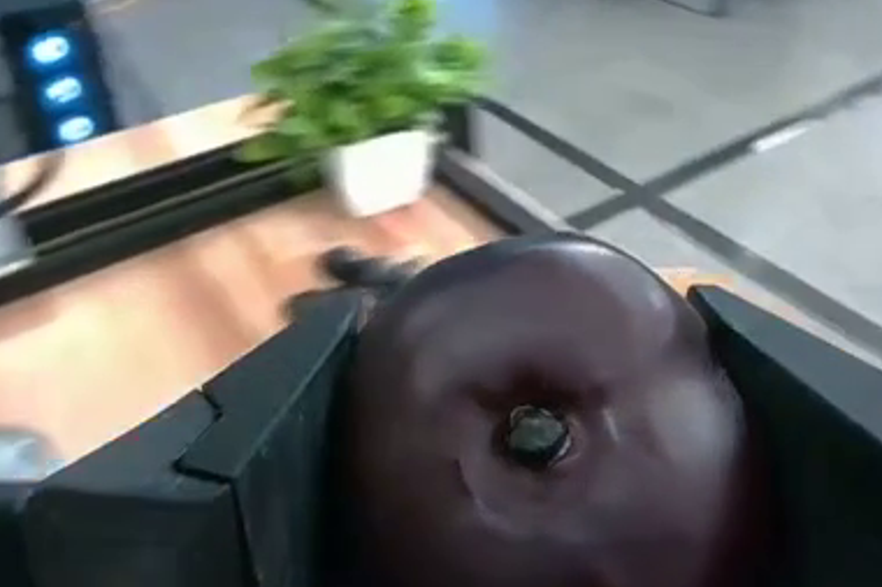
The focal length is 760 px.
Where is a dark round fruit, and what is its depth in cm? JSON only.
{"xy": [548, 502], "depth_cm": 7.3}
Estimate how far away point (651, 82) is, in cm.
269.5
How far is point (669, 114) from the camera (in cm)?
249.4
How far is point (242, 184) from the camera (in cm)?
56.9
